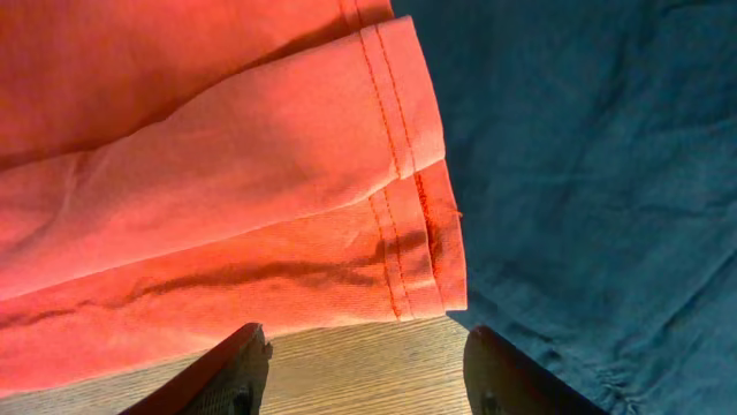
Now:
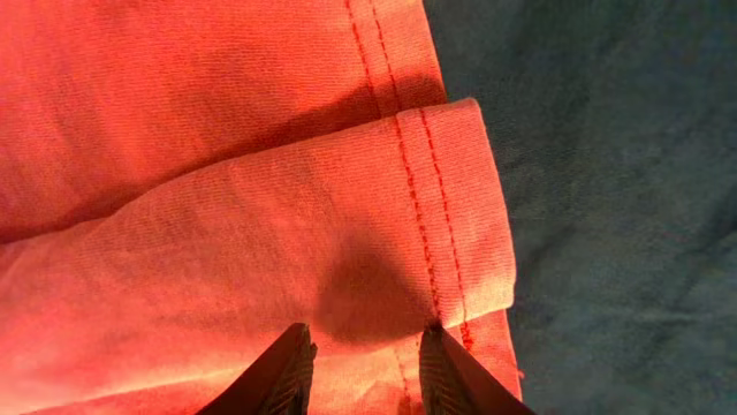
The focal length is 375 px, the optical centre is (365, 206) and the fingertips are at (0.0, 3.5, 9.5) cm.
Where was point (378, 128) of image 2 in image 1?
[348, 39]
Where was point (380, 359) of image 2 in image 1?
[361, 213]
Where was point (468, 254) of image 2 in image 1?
[410, 115]
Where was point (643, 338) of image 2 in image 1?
[552, 195]
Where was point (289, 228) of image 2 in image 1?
[293, 112]
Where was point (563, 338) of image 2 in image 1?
[496, 200]
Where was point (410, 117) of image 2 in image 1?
[369, 30]
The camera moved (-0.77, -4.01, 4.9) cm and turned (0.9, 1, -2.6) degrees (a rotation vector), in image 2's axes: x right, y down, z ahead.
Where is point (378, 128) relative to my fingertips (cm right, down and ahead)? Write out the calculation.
Match in image 1: (348, 39)
Lens distortion: small
Corrected for the turn = (348, 39) rotated by (-0.9, -1, 2.6) degrees = (349, 45)
Shift in y = 45 − 128 = -83 px
Pixels from centre = 45 − 206 = -161 px
Depth = (focal length × move down − pixels from centre × move ahead) ÷ shift = (375 × (-4.01) − (-161) × 4.9) ÷ (-83) = (-1503.75 − (-788.9)) ÷ (-83) = -714.85 ÷ (-83) = 8.6 cm
Right of the camera = (x − centre x) × depth ÷ focal length = (378 − 365) × 8.6 ÷ 375 = 0.3 cm
Down from the camera = (y − centre y) × depth ÷ focal length = (128 − 206) × 8.6 ÷ 375 = -1.8 cm
From the fingertips = (right, down, depth) − fingertips = (0.3, -1.8, 8.6) − (0.0, 3.5, 9.5) = (0.3, -5.3, -0.9) cm
Would closing now pinch that exact spot? no
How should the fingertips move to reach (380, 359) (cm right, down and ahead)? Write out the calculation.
Match in image 1: (361, 213)
Lens distortion: small
Corrected for the turn = (361, 213) rotated by (-0.9, -1, 2.6) degrees = (354, 219)
Shift in y = 219 − 359 = -140 px
Pixels from centre = 219 − 206 = 13 px
Depth = (focal length × move down − pixels from centre × move ahead) ÷ shift = (375 × (-4.01) − 13 × 4.9) ÷ (-140) = (-1503.75 − 63.7) ÷ (-140) = -1567.45 ÷ (-140) = 11.2 cm
Right of the camera = (x − centre x) × depth ÷ focal length = (380 − 365) × 11.2 ÷ 375 = 0.4 cm
Down from the camera = (y − centre y) × depth ÷ focal length = (359 − 206) × 11.2 ÷ 375 = 4.6 cm
From the fingertips = (right, down, depth) − fingertips = (0.4, 4.6, 11.2) − (0.0, 3.5, 9.5) = (0.4, 1.1, 1.7) cm
Would closing now pinch that exact spot? maybe
